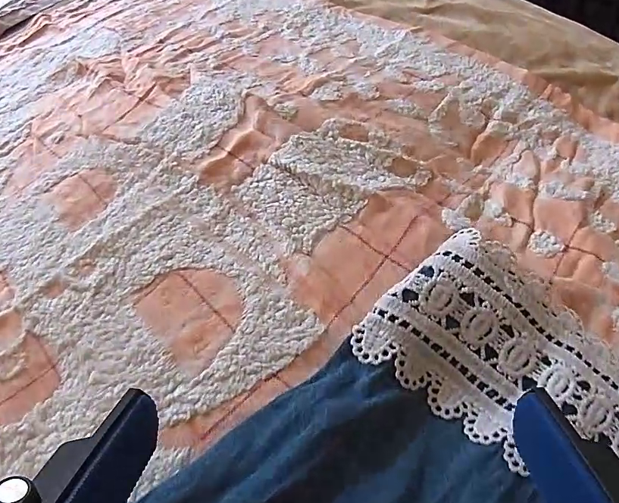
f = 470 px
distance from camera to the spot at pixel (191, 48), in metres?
0.370 m
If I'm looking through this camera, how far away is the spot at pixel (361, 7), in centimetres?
40.1 cm
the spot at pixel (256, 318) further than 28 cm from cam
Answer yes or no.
No
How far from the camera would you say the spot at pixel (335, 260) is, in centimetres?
21.3 cm
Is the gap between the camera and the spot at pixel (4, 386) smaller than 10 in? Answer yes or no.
Yes
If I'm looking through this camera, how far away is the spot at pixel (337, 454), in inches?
5.6 in
